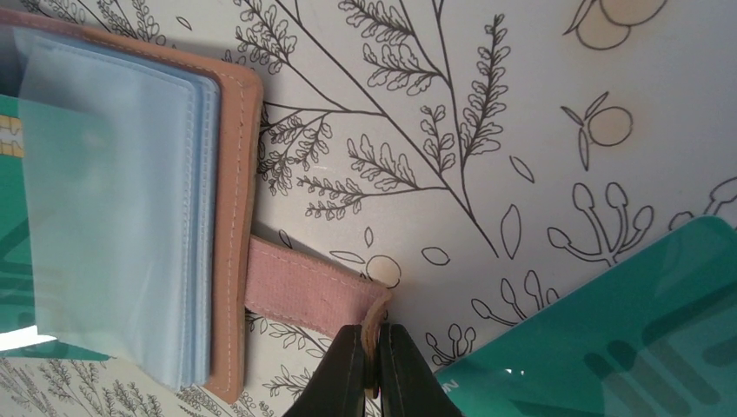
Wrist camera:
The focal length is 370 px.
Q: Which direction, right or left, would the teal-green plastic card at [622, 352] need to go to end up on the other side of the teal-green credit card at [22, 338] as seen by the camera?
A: left
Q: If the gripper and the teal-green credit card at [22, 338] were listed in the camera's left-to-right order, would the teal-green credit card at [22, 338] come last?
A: no
